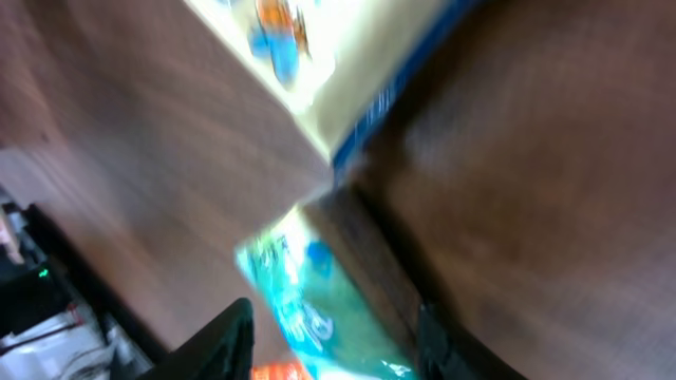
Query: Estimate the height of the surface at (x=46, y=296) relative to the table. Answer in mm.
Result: 45
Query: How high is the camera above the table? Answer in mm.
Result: 88
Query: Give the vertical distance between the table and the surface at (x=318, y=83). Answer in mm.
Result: 18
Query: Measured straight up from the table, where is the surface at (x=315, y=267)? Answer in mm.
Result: 29
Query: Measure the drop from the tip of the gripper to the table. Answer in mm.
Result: 31
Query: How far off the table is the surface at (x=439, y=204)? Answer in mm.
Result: 0
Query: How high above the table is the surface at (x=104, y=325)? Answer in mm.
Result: 21
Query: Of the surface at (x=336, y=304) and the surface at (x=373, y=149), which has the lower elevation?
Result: surface at (x=373, y=149)
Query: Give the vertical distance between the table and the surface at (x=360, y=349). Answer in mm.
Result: 29
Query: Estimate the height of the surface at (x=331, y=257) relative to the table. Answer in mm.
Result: 26
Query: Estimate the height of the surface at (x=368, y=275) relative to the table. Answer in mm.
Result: 18
